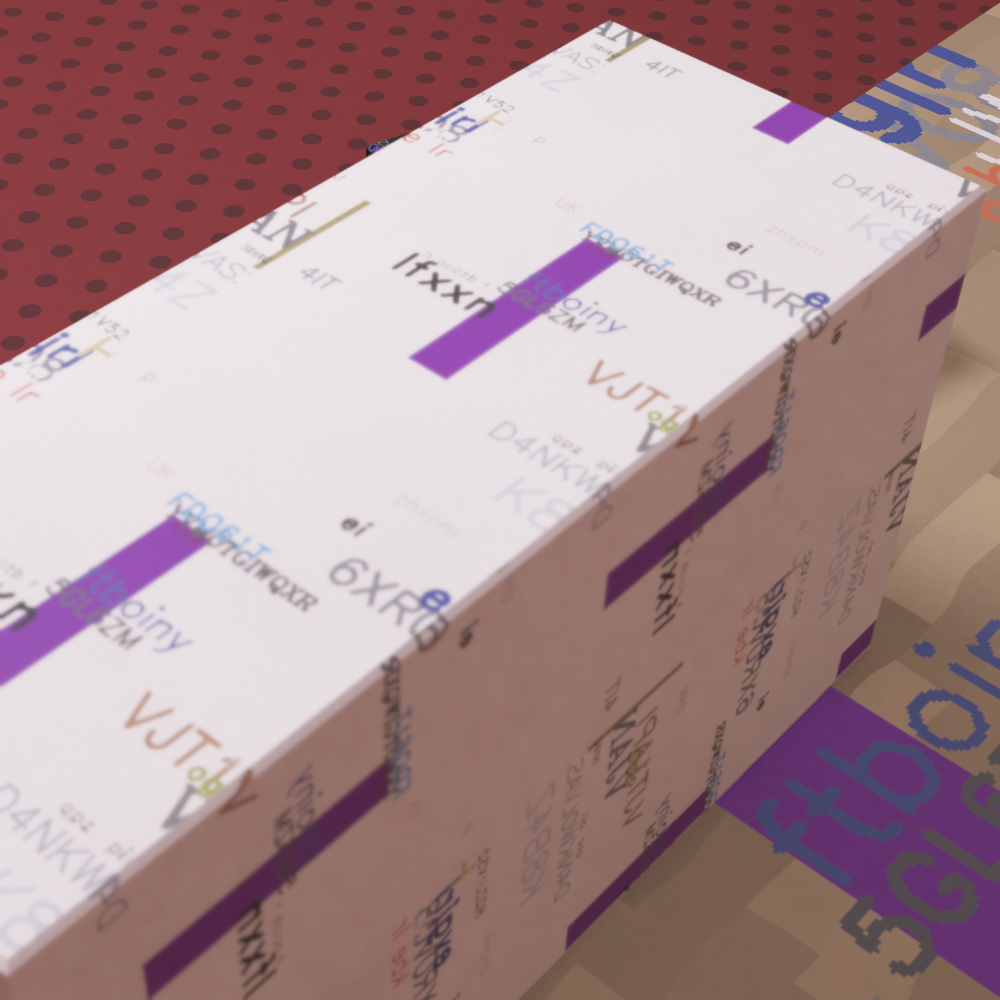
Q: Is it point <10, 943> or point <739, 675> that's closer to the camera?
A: point <10, 943>
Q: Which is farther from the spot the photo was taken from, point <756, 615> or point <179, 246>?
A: point <179, 246>
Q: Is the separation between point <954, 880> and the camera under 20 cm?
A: no
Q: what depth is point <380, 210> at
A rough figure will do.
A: 24 cm
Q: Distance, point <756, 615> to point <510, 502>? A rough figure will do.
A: 7 cm
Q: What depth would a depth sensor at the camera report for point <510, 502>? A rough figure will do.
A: 20 cm
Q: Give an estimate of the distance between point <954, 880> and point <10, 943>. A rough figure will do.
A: 16 cm
